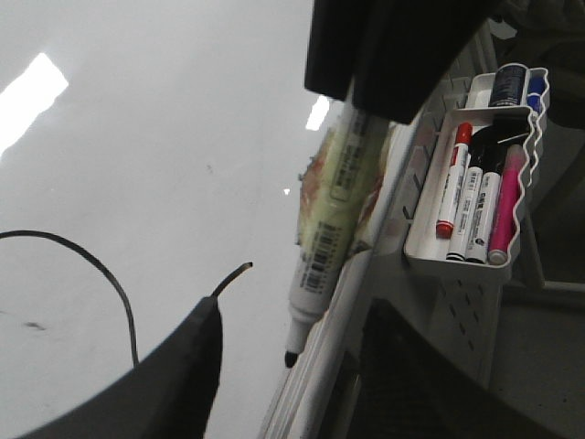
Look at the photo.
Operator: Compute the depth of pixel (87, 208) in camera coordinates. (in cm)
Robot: 20.4
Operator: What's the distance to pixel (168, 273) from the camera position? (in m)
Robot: 0.204
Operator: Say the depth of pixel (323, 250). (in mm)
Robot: 139
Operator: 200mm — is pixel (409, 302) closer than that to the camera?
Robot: no
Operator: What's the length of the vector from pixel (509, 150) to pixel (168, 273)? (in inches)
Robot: 14.4
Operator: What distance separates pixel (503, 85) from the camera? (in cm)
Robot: 53.0
